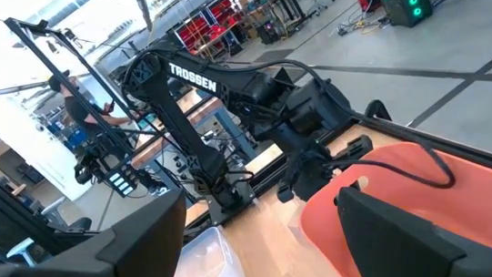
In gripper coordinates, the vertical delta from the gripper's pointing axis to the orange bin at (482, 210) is 13 cm down.
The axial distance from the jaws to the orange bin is 20 cm.
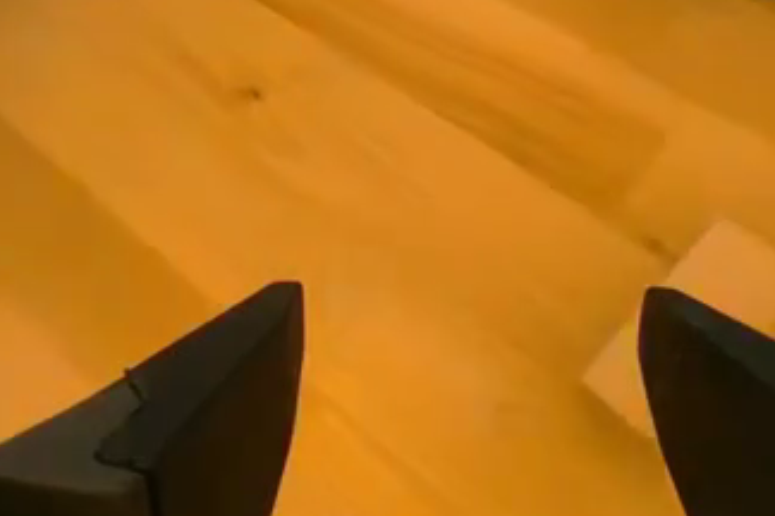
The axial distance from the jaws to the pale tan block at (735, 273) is 11 cm.
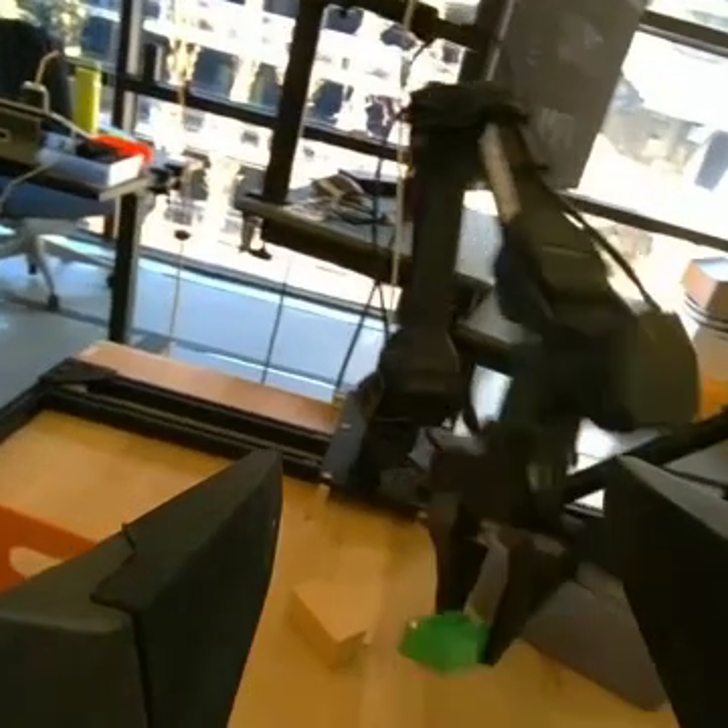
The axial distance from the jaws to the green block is 24 cm.
